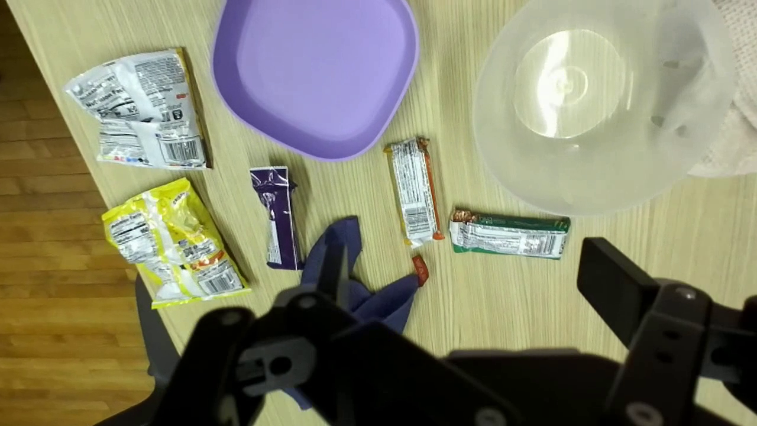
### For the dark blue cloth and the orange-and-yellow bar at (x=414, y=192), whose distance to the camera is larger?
The dark blue cloth.

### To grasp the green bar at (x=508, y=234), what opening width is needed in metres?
Approx. 0.04 metres.

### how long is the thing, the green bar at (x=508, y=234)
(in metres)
Approx. 0.13 metres.

